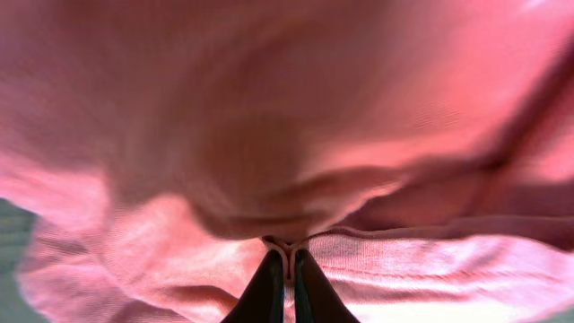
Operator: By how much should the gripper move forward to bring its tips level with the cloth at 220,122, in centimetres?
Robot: 2.1 cm
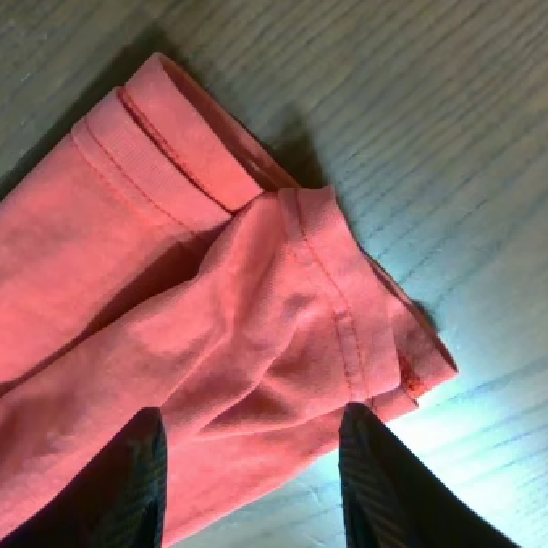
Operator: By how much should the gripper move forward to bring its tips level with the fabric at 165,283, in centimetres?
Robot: 8.8 cm
